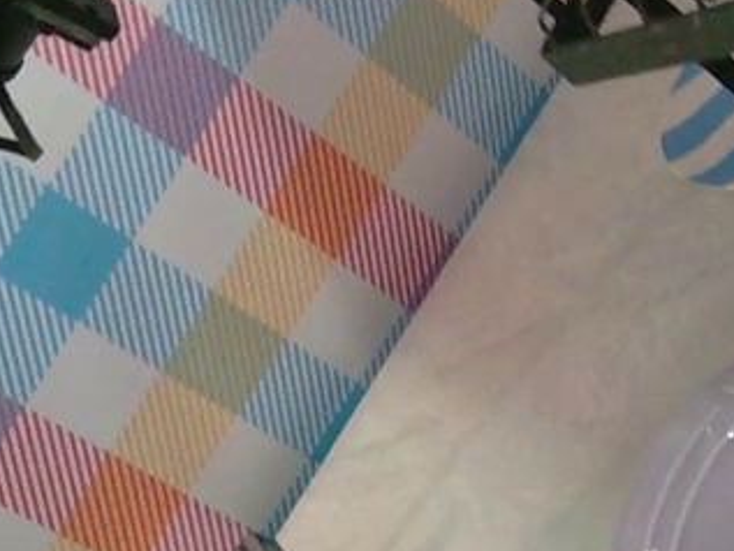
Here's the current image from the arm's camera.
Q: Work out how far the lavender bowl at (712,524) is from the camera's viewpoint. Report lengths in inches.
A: About 11.1 in
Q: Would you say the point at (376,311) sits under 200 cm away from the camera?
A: Yes
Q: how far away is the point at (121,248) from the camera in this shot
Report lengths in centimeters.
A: About 79.0 cm
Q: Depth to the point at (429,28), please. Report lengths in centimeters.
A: About 87.7 cm
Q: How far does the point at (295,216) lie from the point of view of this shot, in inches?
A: About 33.4 in
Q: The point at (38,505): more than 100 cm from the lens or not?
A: No
